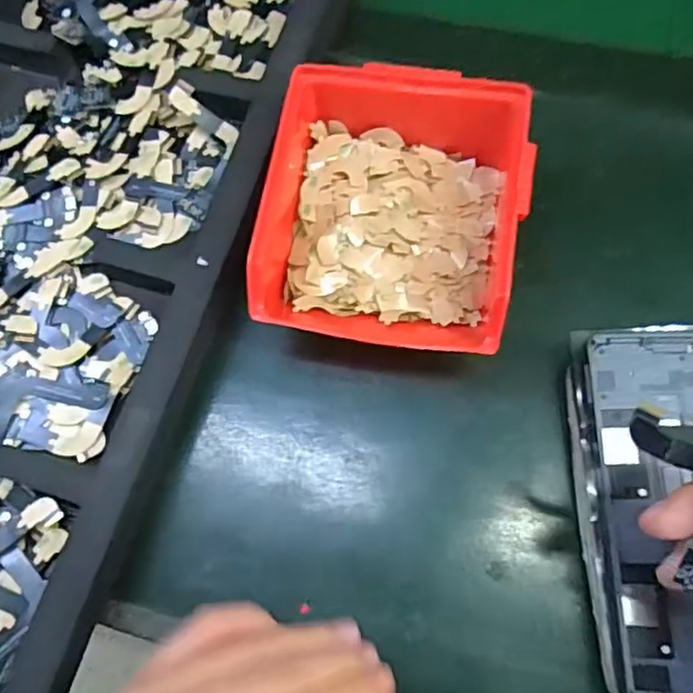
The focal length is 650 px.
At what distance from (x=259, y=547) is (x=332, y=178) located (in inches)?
7.74

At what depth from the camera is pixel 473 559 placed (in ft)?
1.029

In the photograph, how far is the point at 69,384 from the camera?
1.095 ft

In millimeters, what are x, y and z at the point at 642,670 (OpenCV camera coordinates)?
(124, 135, 272)

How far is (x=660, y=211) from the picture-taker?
1.214ft

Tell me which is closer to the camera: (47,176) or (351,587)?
(351,587)

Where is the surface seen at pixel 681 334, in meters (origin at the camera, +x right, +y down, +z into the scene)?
(0.163, -0.006, 0.316)

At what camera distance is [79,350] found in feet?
1.120

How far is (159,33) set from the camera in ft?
1.314

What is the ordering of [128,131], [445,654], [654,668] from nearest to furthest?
1. [654,668]
2. [445,654]
3. [128,131]

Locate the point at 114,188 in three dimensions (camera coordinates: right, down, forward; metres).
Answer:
(-0.131, -0.089, 0.369)

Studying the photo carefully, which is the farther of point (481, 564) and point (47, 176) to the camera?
point (47, 176)

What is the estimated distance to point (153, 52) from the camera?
39.5 cm

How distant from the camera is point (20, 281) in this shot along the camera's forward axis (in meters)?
0.355

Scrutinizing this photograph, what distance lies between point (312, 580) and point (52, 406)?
0.157 m

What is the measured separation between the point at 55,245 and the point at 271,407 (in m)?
0.152

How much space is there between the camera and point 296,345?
1.159 feet

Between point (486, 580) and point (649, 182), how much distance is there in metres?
0.241

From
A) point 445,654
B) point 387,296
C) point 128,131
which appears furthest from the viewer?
point 128,131

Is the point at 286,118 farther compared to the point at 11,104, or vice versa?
the point at 11,104

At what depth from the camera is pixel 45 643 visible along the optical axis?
0.282m

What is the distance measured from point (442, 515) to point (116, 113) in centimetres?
29.4

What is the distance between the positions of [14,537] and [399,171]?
0.882 ft
